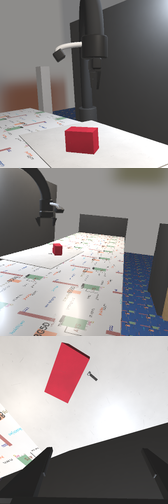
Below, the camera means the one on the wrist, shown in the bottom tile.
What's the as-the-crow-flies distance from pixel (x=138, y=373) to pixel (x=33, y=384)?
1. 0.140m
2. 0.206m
2.
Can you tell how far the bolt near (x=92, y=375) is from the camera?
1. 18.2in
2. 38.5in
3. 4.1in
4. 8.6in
4.
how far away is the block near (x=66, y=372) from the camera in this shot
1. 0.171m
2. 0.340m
1.
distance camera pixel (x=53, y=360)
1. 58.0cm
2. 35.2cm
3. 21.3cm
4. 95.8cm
3.
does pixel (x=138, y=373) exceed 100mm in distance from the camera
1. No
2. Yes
2.
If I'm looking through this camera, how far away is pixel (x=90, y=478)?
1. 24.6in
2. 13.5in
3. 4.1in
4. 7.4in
1.
